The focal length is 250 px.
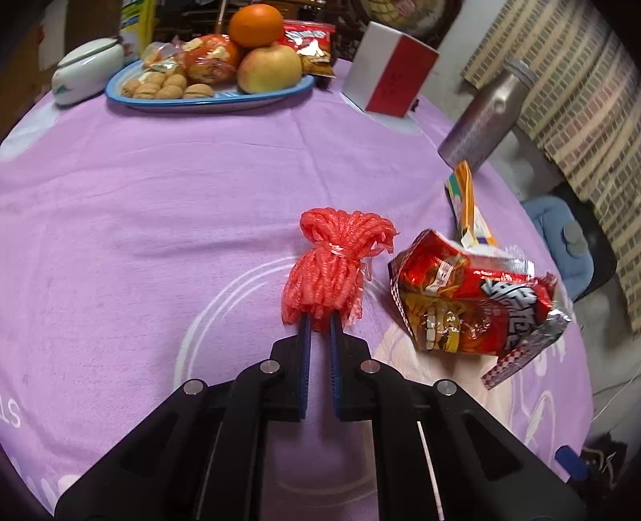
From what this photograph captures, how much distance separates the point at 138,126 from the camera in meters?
0.173

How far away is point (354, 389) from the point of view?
72 mm

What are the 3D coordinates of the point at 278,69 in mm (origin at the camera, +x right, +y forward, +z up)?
(-50, 221, 216)

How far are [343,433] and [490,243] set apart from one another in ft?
0.735

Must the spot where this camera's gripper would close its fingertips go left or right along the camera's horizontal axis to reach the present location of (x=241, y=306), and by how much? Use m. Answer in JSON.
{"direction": "left", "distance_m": 0.043}

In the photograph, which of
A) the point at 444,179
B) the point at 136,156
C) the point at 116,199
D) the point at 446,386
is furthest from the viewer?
the point at 444,179

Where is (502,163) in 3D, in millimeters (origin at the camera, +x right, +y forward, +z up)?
(886, 908, 460)

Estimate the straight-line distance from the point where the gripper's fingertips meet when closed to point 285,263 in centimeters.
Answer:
4.2

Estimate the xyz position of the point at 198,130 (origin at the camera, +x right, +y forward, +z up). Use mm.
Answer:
(-116, 191, 120)

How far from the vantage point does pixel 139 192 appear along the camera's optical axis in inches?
5.47

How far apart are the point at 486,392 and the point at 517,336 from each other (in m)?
0.082

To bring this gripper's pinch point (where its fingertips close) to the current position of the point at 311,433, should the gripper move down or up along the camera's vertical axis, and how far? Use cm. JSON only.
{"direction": "down", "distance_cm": 5.3}

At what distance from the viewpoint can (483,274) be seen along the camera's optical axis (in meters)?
0.101

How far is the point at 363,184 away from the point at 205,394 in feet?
0.657

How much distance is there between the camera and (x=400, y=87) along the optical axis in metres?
0.297

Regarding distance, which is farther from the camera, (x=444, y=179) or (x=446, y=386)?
(x=444, y=179)

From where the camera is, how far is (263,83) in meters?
0.229

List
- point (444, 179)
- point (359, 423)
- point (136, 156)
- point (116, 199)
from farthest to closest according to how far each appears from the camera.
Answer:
point (444, 179), point (136, 156), point (116, 199), point (359, 423)

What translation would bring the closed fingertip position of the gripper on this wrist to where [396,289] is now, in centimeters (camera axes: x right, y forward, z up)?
(4.5, 1.2, 1.5)

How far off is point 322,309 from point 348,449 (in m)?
0.079

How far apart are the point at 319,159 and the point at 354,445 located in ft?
0.724

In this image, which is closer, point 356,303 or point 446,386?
point 446,386

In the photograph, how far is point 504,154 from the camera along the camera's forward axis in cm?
88.6

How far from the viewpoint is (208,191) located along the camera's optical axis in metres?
0.158

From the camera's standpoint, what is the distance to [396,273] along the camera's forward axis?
14.2 cm

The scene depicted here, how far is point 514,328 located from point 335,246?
107 millimetres

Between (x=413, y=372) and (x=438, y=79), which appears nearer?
(x=413, y=372)
